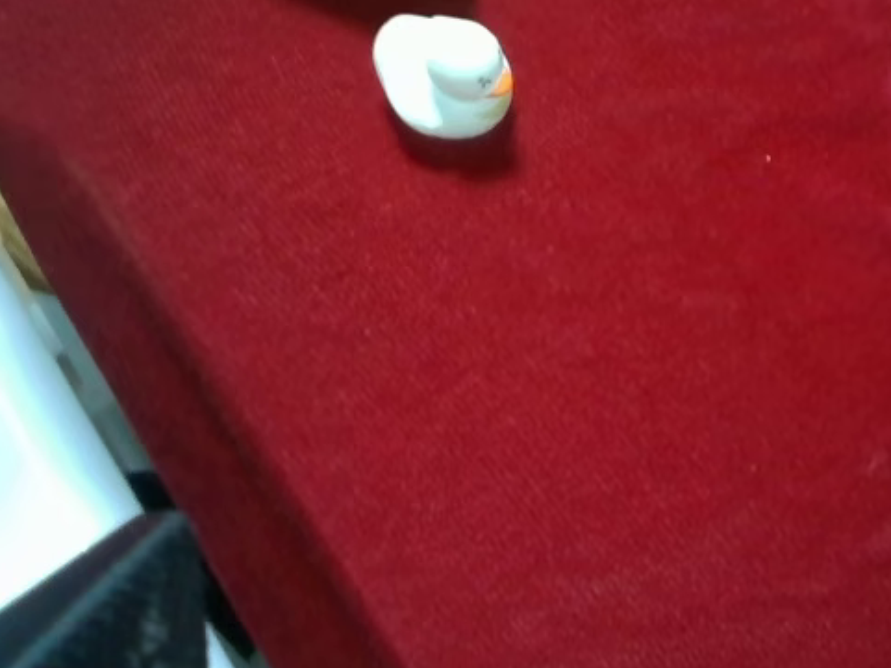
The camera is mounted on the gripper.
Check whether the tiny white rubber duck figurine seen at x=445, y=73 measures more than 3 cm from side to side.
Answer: Yes.
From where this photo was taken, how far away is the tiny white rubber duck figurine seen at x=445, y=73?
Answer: The distance between the lens and the tiny white rubber duck figurine seen at x=445, y=73 is 378 mm.
